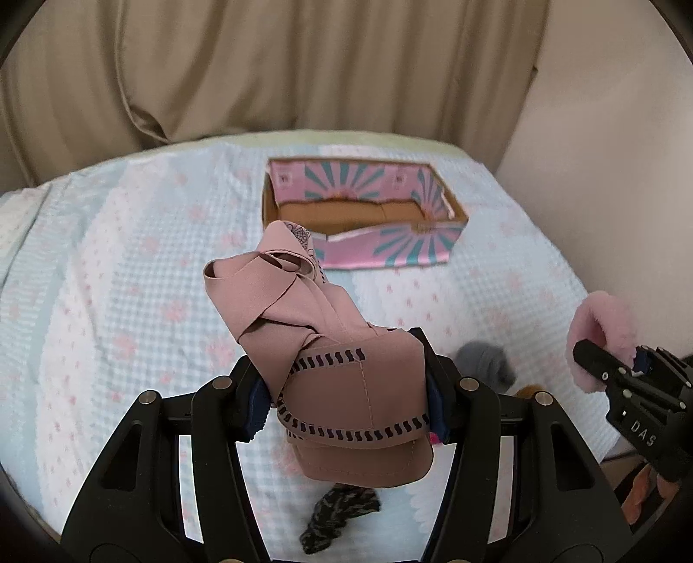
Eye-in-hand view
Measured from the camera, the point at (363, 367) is 3.4 inches away.
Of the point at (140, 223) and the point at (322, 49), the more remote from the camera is the point at (322, 49).
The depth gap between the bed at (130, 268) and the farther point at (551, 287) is 4.2 inches.
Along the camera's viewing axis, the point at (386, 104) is 30.5 inches out.
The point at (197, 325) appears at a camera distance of 13.0 inches.
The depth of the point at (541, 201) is 28.7 inches.
